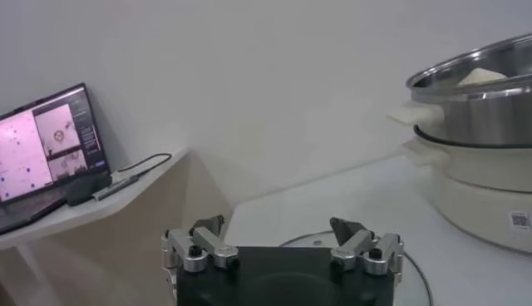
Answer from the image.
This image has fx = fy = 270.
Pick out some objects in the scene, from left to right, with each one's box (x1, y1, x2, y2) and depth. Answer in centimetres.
black laptop: [0, 84, 109, 234], 72.9 cm
stainless steel steamer pot: [391, 34, 532, 149], 27.9 cm
white electric cooking pot: [401, 136, 532, 192], 29.6 cm

